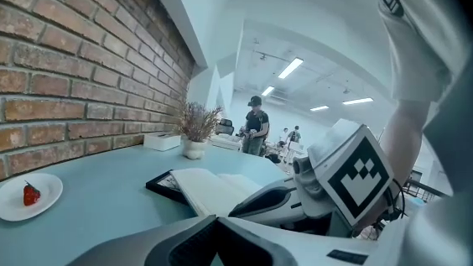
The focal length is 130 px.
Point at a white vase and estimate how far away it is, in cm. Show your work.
Position in the image: (194, 149)
Edge pixels: (184, 148), (205, 150)
Size in the image = √((205 − 184)² + (150 − 148)²) = 21 px
Physical size ≈ 9.4 cm
Distance from the camera = focal length × physical size / size in the image = 130 × 9.4 / 21 = 58.2 cm
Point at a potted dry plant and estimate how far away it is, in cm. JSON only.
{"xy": [198, 122], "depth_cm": 51.3}
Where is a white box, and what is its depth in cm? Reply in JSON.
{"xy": [161, 142], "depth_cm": 56.1}
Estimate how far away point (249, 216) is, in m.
0.14
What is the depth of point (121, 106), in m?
0.41
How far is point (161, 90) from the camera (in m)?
0.66
